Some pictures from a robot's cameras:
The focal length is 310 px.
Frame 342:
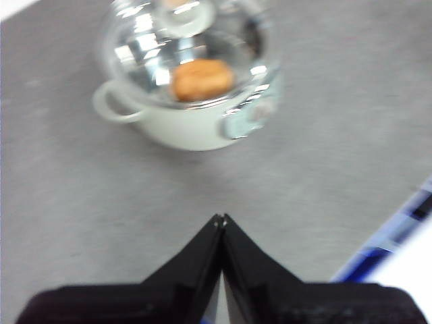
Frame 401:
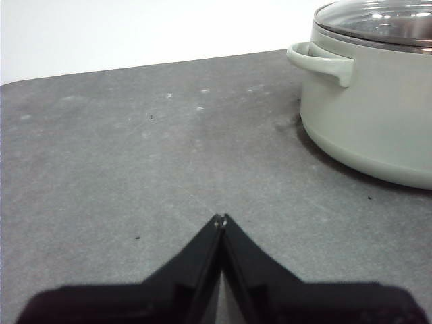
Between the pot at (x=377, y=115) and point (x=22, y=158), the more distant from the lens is point (x=22, y=158).
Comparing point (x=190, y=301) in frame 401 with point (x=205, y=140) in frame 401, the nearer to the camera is point (x=190, y=301) in frame 401.
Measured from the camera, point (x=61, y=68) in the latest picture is 66.8 cm away.
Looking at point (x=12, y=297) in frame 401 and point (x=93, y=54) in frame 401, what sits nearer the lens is point (x=12, y=297) in frame 401.
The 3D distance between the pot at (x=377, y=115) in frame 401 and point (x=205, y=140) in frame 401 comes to 20.7 cm.
